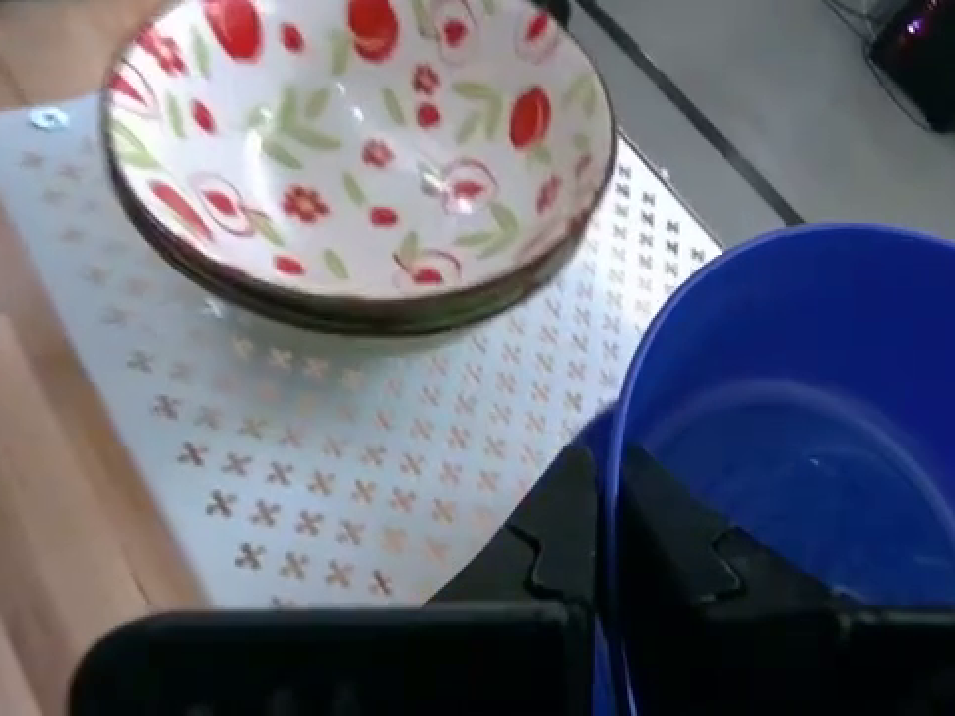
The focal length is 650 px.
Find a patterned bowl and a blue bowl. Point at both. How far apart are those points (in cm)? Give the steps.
Patterned bowl: pixel (361, 142), depth: about 20.6 cm
Blue bowl: pixel (878, 396), depth: about 14.6 cm
Gap in the image plane: about 15.6 cm
Depth gap = 20.6 - 14.6 = 6.0 cm
Straight-line distance = sqrt(gap in the image plane^2 + depth gap^2) = sqrt(15.6^2 + 6.0^2) = 16.7 cm
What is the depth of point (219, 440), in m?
0.175
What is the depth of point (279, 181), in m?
0.192
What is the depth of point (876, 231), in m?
0.123
